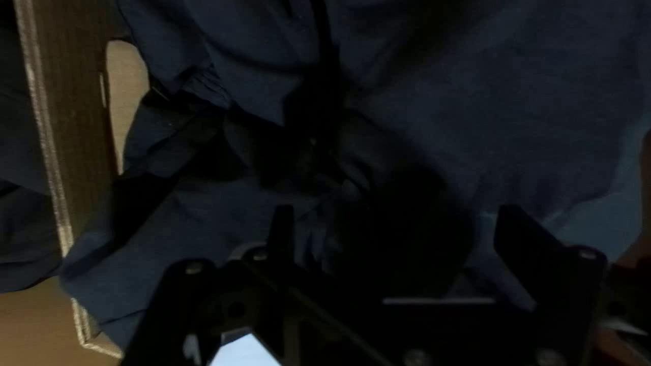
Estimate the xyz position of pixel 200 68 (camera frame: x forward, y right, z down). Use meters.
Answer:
(0.254, -0.087, -0.079)

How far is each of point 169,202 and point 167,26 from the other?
0.360 ft

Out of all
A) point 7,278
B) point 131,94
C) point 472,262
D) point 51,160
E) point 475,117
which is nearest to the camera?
point 475,117

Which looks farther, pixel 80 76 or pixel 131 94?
pixel 131 94

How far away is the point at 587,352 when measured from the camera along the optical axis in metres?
0.071

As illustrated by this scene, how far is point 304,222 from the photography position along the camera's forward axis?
197 mm

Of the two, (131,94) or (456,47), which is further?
(131,94)

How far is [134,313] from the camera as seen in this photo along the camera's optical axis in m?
0.178

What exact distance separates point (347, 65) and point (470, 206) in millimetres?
90

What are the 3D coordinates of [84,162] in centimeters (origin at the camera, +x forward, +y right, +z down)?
(24.3, -15.9, -1.4)

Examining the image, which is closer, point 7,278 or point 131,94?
point 131,94

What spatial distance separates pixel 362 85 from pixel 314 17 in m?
0.055

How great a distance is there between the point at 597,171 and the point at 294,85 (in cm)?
15.3

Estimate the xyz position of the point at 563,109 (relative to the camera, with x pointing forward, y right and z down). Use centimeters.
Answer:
(16.3, 10.3, -3.3)

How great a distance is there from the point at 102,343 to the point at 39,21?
212mm

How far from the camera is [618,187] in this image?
0.175 metres

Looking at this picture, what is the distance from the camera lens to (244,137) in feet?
0.690

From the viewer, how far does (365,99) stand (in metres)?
0.172

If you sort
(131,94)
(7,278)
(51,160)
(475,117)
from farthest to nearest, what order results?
(7,278) → (131,94) → (51,160) → (475,117)

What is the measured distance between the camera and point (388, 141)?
167 millimetres

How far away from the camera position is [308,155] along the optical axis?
213 millimetres

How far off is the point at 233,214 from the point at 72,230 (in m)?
0.135

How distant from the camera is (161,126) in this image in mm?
268
